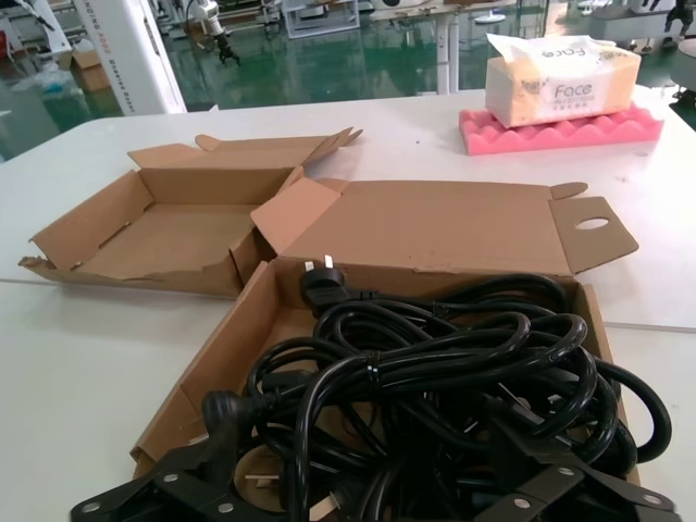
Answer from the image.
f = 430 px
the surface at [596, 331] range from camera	0.242 m
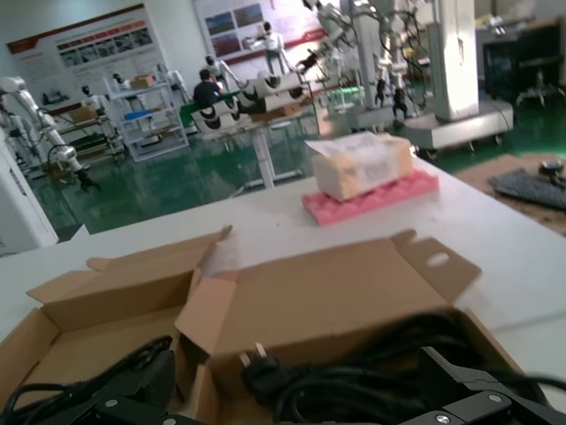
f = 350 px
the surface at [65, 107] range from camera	6.417 m
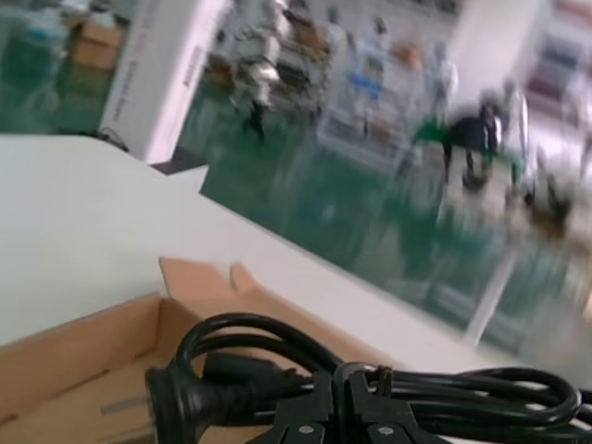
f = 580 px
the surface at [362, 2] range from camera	6.890 m
